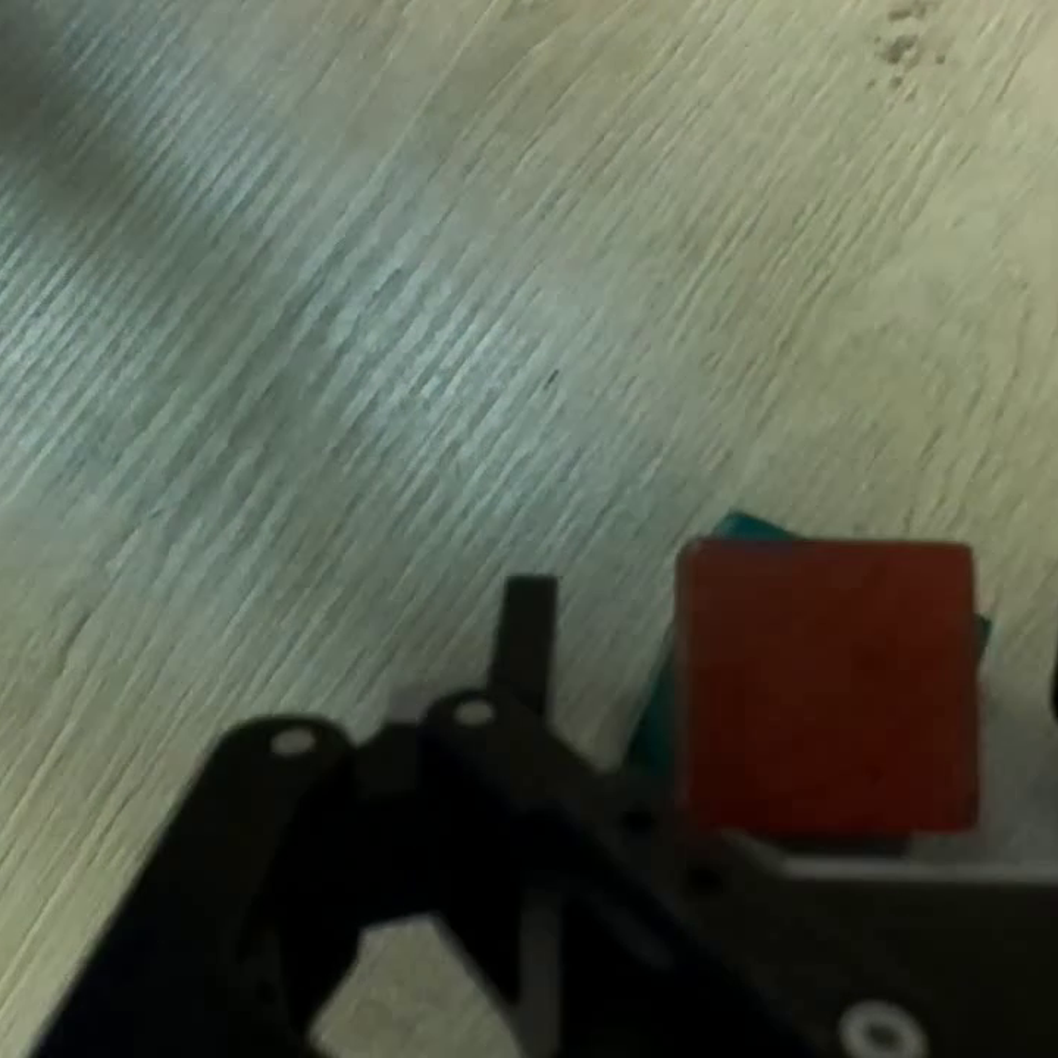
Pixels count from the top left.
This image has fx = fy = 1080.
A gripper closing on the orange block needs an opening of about 5.2 cm.
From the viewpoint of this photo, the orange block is 19.3 cm away.
